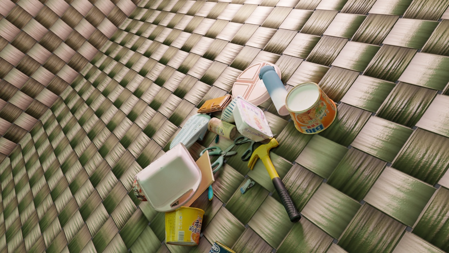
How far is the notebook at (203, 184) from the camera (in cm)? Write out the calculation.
Edge pixels: (208, 151), (183, 206)
Physical size across the view ≈ 22.5 cm
Apparent size = √((208 − 183)² + (206 − 151)²) = 60 px
Focal length ≈ 320 px
Depth = focal length × physical size / apparent size = 320 × 22.5 / 60 = 120.0 cm
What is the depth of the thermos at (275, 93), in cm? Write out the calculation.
Edge pixels: (263, 66), (288, 114)
Physical size across the view ≈ 20.2 cm
Apparent size = √((288 − 263)² + (114 − 66)²) = 54 px
Depth = focal length × physical size / apparent size = 320 × 20.2 / 54 = 119.7 cm
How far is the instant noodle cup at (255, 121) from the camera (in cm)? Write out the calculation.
Edge pixels: (239, 96), (258, 141)
Physical size across the view ≈ 17.7 cm
Apparent size = √((258 − 239)² + (141 − 96)²) = 49 px
Depth = focal length × physical size / apparent size = 320 × 17.7 / 49 = 115.6 cm
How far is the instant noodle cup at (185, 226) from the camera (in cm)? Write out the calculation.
Edge pixels: (165, 226), (201, 226)
Physical size across the view ≈ 12.2 cm
Apparent size = 201 − 165 = 36 px
Depth = focal length × physical size / apparent size = 320 × 12.2 / 36 = 108.4 cm
